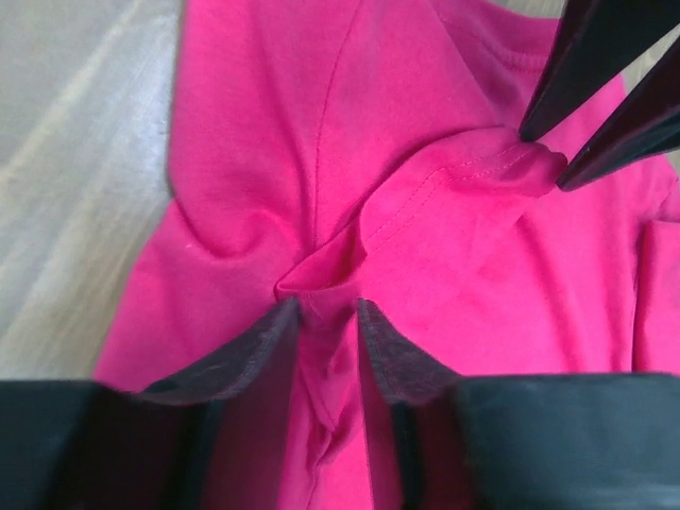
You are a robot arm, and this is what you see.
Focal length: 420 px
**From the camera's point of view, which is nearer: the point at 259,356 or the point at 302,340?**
the point at 259,356

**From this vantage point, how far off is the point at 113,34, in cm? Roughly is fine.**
14 centimeters

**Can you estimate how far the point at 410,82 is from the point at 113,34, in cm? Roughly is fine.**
11 centimeters

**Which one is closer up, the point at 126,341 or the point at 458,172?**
the point at 126,341

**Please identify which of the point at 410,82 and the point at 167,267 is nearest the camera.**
the point at 167,267

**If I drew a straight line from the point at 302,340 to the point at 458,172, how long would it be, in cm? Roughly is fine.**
10 centimeters

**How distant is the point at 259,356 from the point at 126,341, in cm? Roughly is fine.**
7 centimeters

